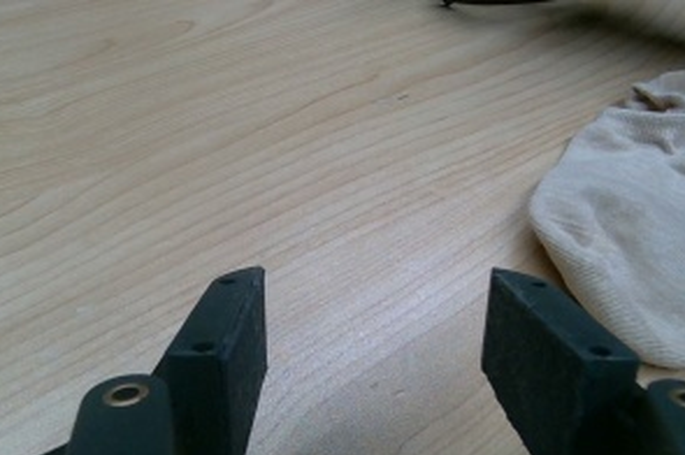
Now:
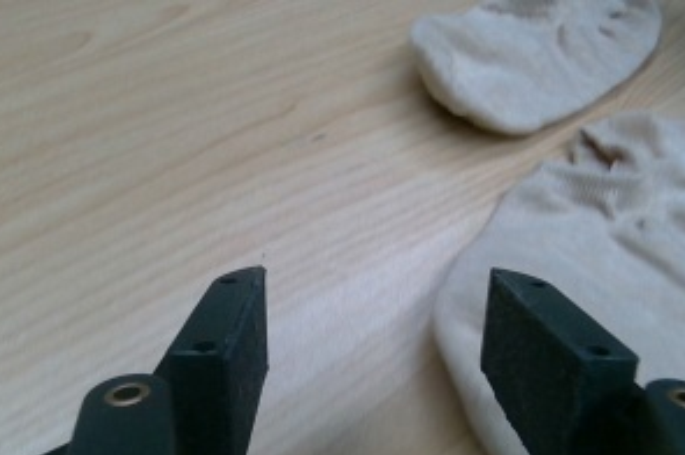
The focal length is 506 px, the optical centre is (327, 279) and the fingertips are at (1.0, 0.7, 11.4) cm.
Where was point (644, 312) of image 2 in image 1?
out of view
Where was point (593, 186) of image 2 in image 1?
[652, 126]
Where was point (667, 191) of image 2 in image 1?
out of view
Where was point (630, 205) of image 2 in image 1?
out of view
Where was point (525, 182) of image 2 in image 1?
[590, 126]
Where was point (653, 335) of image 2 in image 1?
out of view
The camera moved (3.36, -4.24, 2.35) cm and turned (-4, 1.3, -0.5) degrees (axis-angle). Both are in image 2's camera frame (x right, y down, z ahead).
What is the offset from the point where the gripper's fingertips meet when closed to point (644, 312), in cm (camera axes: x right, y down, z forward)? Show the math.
Same point in image 1: out of view, so can't triangulate
Estimated depth ≈ 15.6 cm
Right of the camera = (x − centre x) × depth / focal length = (644 − 327) × 15.6 / 506 = 9.8 cm
Down from the camera = (y − centre y) × depth / focal length = (312 − 279) × 15.6 / 506 = 1.0 cm
Offset = (right, down, depth) − fingertips = (9.8, 1.0, 15.6) − (1.0, 0.7, 11.4) = (8.8, 0.3, 4.2) cm
Would the fingertips close on that exact spot? no
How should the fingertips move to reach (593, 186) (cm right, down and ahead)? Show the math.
Same point in image 1: (652, 126)
Lens distortion: small
Corrected for the turn = (652, 126) rotated by (4, -1.3, 0.5) degrees = (645, 92)
Parallax in y = 92 − 186 = -94 px
Pixels from centre = 92 − 279 = -187 px
Depth = (focal length × move down − pixels from centre × move ahead) / parallax = (506 × (-4.24) − (-187) × 2.35) / (-94) = (-2145.44 − (-439.45)) / (-94) = -1705.99 / (-94) = 18.1 cm
Right of the camera = (x − centre x) × depth / focal length = (593 − 327) × 18.1 / 506 = 9.5 cm
Down from the camera = (y − centre y) × depth / focal length = (186 − 279) × 18.1 / 506 = -3.3 cm
Offset = (right, down, depth) − fingertips = (9.5, -3.3, 18.1) − (1.0, 0.7, 11.4) = (8.5, -4.0, 6.7) cm
Would the fingertips close on that exact spot? no
